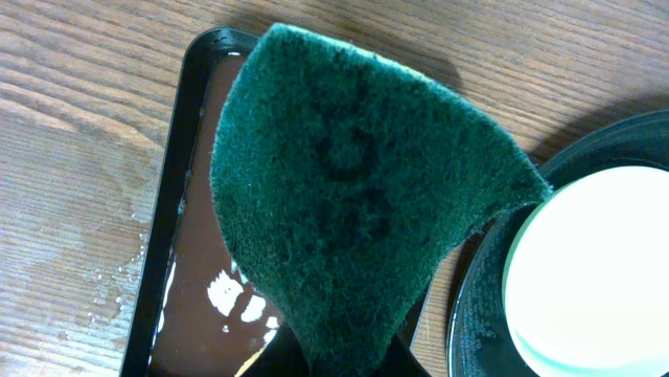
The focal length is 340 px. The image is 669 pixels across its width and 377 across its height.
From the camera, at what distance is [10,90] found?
0.229m

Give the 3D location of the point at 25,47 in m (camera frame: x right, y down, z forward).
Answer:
(-0.209, -0.095, 0.226)

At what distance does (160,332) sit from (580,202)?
0.341 m

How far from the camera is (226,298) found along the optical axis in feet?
0.849

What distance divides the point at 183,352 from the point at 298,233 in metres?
0.254

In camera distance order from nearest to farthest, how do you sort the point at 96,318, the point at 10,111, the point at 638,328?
the point at 10,111 → the point at 96,318 → the point at 638,328

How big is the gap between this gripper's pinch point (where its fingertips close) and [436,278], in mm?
203

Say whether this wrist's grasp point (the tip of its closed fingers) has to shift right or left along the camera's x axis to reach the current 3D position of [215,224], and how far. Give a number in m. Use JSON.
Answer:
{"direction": "left", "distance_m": 0.089}

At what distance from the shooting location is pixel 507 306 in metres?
0.270

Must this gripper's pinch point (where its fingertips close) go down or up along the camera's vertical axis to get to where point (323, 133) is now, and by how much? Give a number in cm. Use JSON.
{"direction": "up", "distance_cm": 4.4}

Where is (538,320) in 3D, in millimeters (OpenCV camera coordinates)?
(169, 110, 282)

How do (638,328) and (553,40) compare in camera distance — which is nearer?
(553,40)

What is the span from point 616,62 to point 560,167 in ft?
0.321

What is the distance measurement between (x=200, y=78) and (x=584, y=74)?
11.25 inches

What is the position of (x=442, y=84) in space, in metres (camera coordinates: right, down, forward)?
(0.079, -0.078, 0.253)

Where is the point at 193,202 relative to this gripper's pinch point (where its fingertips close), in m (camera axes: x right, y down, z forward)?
(-0.104, -0.024, 0.153)

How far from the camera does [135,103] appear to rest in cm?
23.7

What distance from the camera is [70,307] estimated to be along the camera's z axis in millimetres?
253

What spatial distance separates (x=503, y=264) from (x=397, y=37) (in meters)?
0.194

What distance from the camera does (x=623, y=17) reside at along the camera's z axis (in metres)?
0.259

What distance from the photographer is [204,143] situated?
0.242 meters

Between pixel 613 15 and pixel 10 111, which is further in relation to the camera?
pixel 613 15

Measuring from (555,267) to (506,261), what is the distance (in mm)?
46

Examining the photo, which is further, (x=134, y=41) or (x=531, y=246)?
(x=531, y=246)

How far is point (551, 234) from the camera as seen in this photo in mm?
268

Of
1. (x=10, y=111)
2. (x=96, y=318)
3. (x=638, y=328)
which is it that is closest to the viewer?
(x=10, y=111)

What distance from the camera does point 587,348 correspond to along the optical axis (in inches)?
11.43
